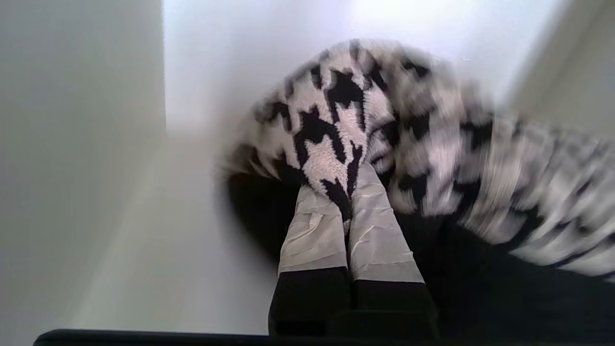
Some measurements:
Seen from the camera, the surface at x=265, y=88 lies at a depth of 20in.
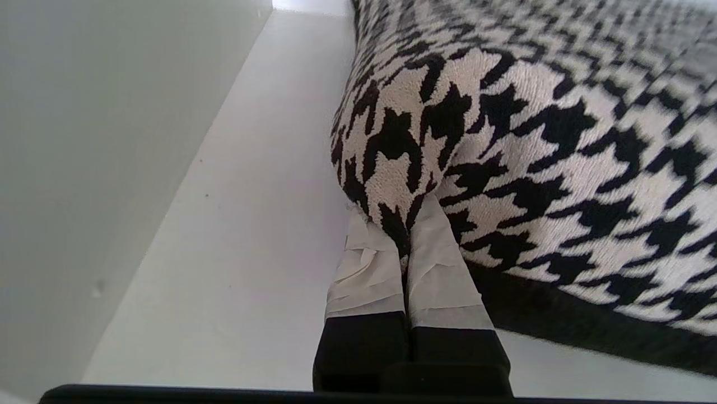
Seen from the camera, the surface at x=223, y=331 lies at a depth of 8in.
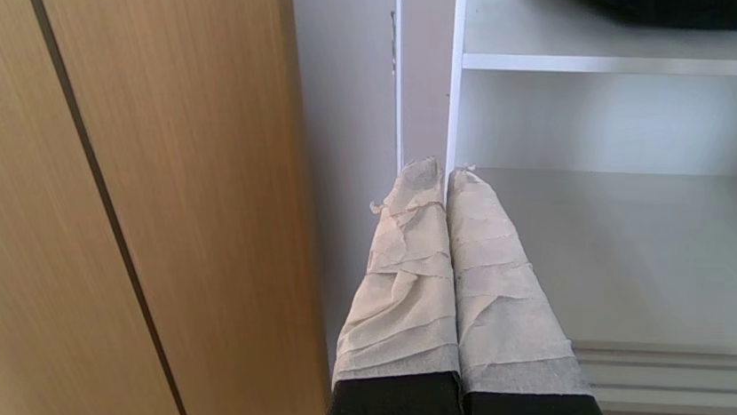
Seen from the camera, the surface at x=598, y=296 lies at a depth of 37in.
